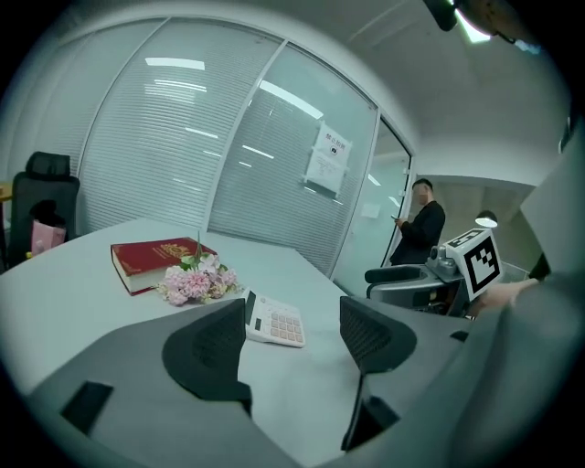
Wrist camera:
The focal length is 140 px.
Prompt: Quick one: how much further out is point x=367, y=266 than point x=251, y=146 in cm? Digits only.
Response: 112.5

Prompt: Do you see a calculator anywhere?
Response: Yes.

